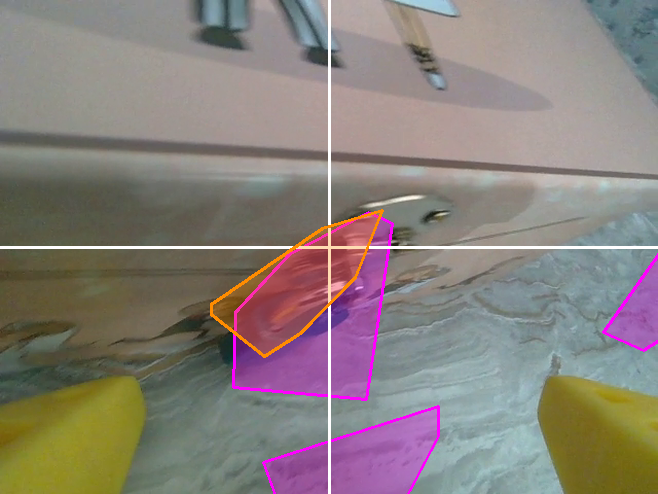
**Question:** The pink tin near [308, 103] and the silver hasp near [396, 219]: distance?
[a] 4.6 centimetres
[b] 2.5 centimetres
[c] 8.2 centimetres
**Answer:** [b] 2.5 centimetres

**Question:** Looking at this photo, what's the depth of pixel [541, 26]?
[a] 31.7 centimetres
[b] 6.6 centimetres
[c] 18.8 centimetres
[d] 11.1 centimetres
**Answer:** [d] 11.1 centimetres

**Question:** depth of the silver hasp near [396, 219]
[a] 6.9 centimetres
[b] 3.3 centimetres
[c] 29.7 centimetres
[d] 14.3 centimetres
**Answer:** [a] 6.9 centimetres

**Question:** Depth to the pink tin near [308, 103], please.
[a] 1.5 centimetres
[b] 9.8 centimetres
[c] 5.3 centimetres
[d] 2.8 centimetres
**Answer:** [c] 5.3 centimetres

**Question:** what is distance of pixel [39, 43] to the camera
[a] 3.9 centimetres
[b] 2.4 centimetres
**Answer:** [a] 3.9 centimetres

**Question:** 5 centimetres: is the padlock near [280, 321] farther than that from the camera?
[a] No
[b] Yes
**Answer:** [b] Yes

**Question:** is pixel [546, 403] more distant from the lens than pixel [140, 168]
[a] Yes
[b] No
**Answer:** [a] Yes

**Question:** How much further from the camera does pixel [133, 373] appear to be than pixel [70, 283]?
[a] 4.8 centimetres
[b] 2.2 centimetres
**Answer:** [a] 4.8 centimetres

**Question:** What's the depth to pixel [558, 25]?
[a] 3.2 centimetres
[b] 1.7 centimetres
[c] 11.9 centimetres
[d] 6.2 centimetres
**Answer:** [c] 11.9 centimetres

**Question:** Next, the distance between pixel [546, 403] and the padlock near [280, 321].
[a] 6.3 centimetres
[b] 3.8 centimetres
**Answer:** [a] 6.3 centimetres

